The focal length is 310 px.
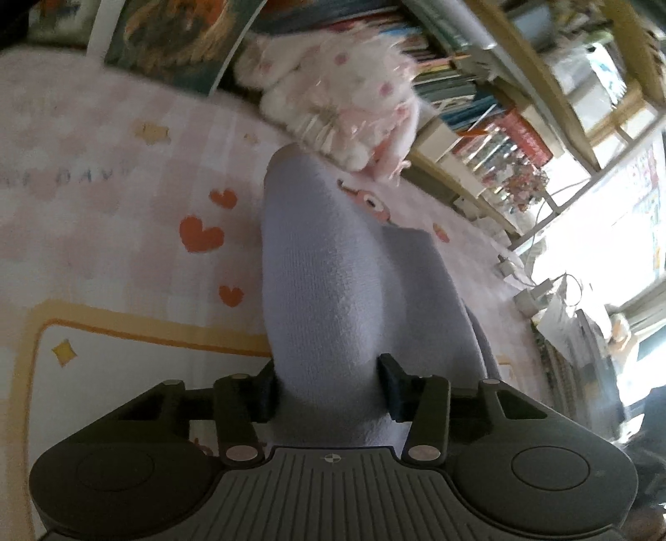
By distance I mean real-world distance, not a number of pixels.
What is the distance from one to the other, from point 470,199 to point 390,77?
1.148 feet

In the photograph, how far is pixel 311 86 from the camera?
310 millimetres

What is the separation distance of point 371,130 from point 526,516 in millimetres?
385

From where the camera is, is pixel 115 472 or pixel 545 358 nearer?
pixel 115 472

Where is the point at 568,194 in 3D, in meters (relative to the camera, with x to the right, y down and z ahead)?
(0.579, -0.229, 0.582)

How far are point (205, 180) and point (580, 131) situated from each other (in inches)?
26.14

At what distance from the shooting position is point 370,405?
0.395 ft

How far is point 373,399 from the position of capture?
0.400ft

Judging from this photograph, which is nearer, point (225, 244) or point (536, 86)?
point (225, 244)

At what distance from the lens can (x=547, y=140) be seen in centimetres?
52.2

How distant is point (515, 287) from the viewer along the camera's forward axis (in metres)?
0.56

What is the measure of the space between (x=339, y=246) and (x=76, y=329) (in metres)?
0.15

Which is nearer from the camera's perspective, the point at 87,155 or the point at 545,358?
the point at 87,155

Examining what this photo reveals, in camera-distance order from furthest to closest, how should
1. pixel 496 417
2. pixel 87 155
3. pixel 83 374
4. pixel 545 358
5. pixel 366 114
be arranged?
pixel 545 358 > pixel 366 114 > pixel 87 155 > pixel 83 374 > pixel 496 417

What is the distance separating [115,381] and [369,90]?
36.1 centimetres

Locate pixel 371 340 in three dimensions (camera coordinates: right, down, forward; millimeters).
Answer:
(17, 25, 141)

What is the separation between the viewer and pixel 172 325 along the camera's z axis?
161 mm

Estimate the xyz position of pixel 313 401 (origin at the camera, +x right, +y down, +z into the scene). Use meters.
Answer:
(-0.008, 0.045, 0.117)

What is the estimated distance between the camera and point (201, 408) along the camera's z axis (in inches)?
3.46

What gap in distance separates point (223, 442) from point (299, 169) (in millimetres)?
166

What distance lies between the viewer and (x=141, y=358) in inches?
5.54

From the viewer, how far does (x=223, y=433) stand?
0.07 metres

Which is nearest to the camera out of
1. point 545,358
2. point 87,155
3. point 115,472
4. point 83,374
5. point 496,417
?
point 115,472
